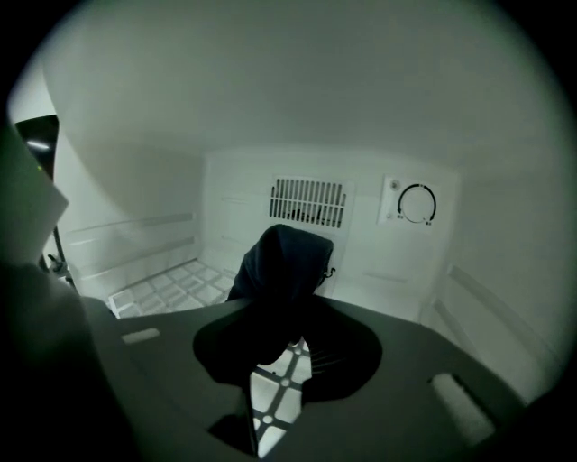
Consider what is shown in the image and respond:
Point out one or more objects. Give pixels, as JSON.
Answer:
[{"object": "dark cloth", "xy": [283, 266]}]

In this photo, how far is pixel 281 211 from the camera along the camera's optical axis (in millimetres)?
161

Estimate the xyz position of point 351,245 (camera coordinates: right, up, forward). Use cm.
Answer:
(6.3, -2.0, 14.2)

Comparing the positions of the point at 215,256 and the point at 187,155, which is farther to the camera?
the point at 215,256

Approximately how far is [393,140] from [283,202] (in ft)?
0.416

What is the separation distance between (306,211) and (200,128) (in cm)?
13.9

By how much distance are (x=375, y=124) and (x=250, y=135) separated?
0.117 meters

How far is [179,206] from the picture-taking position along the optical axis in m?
0.167

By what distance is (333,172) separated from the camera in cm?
13.2

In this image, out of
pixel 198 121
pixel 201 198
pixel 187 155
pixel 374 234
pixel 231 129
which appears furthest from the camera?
pixel 201 198

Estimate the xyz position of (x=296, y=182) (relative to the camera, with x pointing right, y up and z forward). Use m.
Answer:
(0.003, 0.051, 0.148)

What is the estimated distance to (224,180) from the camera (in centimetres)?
17.8

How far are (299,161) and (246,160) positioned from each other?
72 millimetres

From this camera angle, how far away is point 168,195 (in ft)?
0.481

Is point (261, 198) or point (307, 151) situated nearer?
point (307, 151)

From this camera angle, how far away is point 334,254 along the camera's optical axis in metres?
0.149

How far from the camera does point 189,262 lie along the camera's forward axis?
0.196m

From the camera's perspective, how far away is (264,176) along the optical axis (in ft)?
0.518
